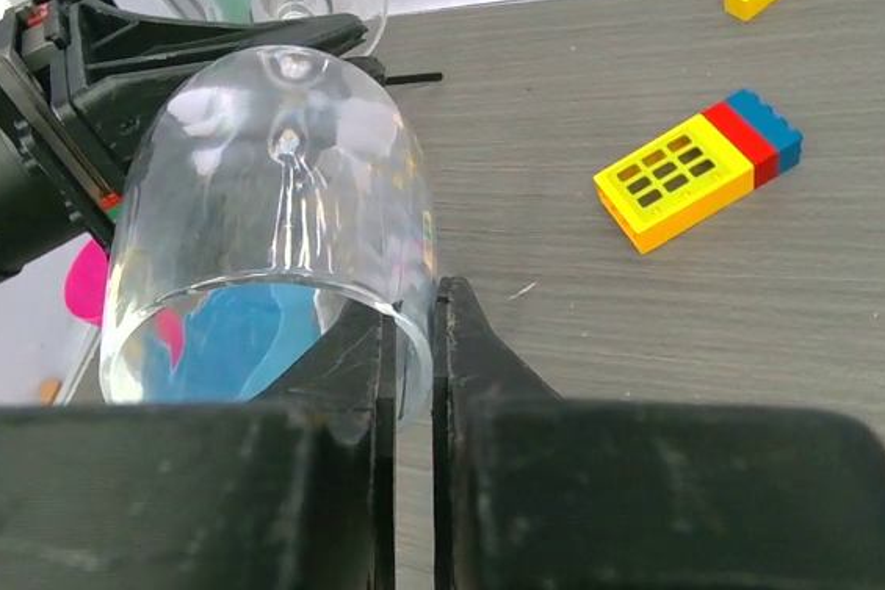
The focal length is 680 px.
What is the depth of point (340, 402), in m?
0.08
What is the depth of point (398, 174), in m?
0.14
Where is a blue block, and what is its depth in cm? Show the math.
Location: (754, 111)
Edges: (744, 90), (795, 163)
Size in pixels = √((795 - 744)² + (163 - 90)²) = 89 px
Real size ≈ 6.7 cm
Distance = focal length · real size / size in pixels = 680 · 6.7 / 89 = 51.2 cm
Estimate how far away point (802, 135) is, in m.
0.51
